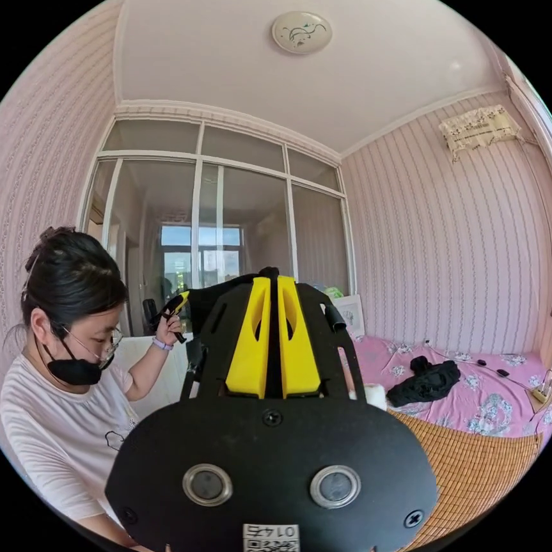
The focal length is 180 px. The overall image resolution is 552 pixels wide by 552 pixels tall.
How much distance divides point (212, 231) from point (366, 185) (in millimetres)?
2051

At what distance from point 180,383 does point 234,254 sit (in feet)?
4.192

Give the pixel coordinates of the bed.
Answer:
(477, 398)

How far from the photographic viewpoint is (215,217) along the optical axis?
1.553 m

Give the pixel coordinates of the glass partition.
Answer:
(221, 219)

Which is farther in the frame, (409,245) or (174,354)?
(409,245)

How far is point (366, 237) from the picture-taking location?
2.147 m

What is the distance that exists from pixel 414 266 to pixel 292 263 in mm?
1377

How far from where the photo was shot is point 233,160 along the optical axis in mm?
1605

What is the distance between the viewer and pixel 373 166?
1.930 m

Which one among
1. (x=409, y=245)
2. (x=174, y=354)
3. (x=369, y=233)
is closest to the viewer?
(x=174, y=354)

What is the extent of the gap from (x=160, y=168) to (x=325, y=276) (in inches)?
87.90

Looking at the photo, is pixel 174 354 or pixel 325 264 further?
pixel 325 264

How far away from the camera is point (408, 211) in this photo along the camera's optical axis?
64.14 inches

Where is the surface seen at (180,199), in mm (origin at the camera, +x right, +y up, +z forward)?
(-882, 702, 1421)

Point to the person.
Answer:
[74,373]

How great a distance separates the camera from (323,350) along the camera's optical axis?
0.228ft

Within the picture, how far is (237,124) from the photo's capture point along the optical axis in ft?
5.199

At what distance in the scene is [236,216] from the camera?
1676 mm

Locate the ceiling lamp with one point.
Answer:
(301,31)

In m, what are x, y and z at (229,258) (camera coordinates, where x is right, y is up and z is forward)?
(-0.430, 0.161, 1.627)
